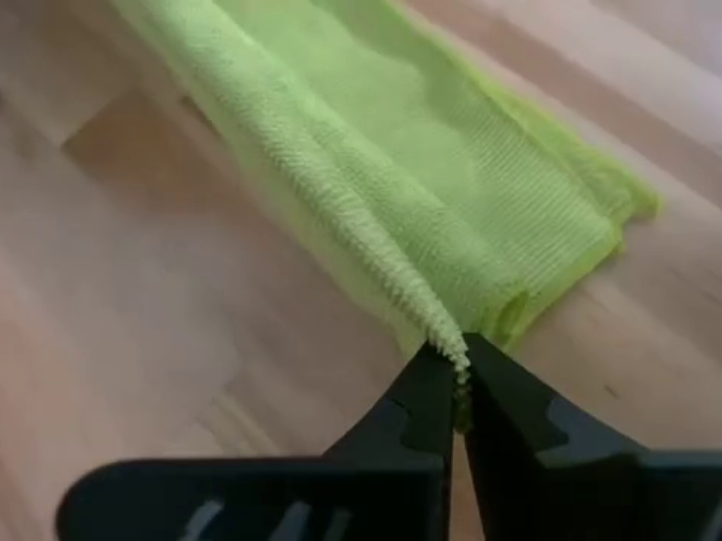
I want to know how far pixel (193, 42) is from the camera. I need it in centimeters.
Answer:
Approx. 17.4 centimeters.
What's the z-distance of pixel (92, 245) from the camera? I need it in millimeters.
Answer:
Approx. 184 millimeters.
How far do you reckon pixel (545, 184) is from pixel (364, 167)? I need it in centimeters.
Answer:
Approx. 6.0 centimeters.
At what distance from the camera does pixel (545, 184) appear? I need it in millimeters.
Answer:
Approx. 158 millimeters.
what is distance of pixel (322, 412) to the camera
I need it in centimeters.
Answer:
Approx. 15.1 centimeters.
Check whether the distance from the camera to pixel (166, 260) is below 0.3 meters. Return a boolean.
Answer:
True
